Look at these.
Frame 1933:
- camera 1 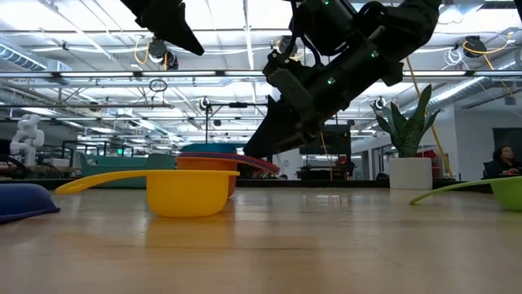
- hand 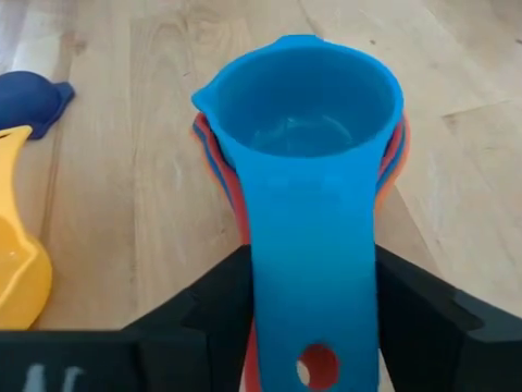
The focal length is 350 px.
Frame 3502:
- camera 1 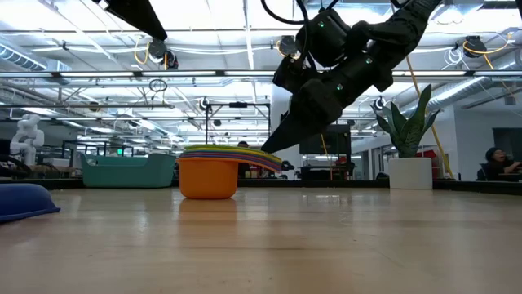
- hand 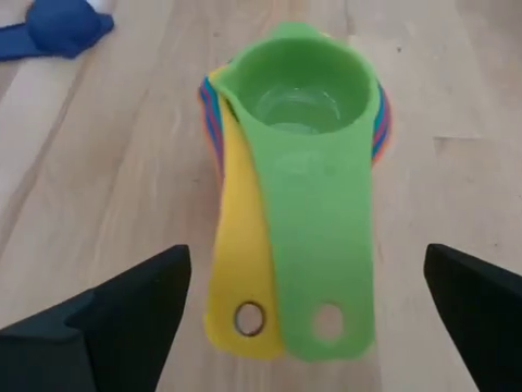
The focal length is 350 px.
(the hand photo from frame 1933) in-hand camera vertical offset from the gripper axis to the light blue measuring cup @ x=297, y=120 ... 3.5cm up
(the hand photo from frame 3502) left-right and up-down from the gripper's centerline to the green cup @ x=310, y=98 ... 0.7cm right, 4.2cm up
